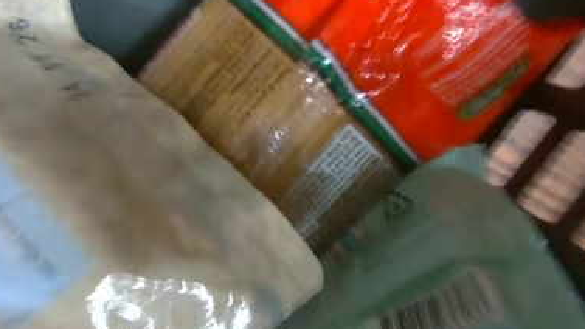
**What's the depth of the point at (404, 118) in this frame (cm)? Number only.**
14.0

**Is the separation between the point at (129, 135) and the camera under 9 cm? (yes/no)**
no

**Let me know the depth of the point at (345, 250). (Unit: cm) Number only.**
13.9

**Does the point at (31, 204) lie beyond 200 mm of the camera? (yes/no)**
no

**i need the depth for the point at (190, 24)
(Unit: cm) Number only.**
14.1

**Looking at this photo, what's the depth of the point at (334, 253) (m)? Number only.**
0.142

